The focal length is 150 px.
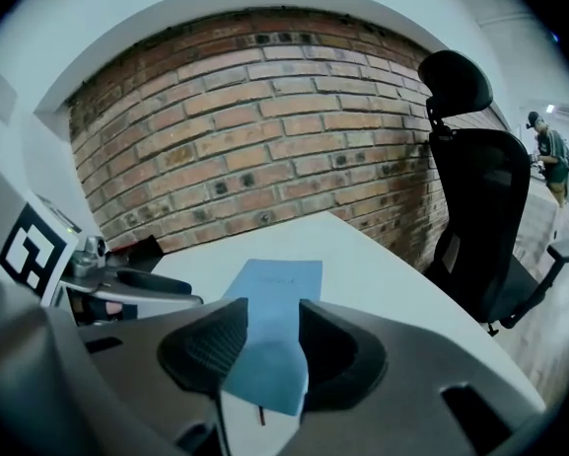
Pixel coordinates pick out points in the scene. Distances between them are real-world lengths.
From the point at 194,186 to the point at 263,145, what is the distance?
218 millimetres

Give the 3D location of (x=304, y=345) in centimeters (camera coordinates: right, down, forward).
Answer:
(1.4, 7.9, 8.5)

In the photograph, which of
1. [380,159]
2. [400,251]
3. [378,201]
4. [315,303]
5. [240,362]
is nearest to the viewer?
[315,303]

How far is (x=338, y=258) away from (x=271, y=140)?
333 millimetres

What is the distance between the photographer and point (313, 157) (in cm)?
40.5

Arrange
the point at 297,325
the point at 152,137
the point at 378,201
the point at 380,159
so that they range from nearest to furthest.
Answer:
the point at 297,325
the point at 152,137
the point at 380,159
the point at 378,201

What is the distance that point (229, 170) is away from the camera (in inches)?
14.48

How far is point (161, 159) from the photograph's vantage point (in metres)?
0.309

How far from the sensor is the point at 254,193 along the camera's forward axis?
40.7cm

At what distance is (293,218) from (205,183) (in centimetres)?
27.6

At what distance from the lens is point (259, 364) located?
0.124m

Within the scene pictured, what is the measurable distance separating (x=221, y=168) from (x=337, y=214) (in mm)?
387

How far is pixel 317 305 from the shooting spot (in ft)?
0.284

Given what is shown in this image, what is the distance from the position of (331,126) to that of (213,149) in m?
0.340

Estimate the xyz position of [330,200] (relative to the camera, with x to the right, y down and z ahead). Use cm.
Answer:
(14.9, -8.7, 46.8)

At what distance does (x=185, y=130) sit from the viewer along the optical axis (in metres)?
0.302

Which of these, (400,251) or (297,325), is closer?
(297,325)

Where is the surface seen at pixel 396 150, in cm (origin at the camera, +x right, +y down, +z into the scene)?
(42.4, -28.7, 45.5)

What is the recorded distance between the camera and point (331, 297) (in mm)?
190

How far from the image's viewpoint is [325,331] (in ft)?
0.208

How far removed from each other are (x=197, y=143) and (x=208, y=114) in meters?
0.081

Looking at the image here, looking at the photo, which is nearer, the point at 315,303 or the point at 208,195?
the point at 315,303

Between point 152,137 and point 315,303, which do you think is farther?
point 152,137
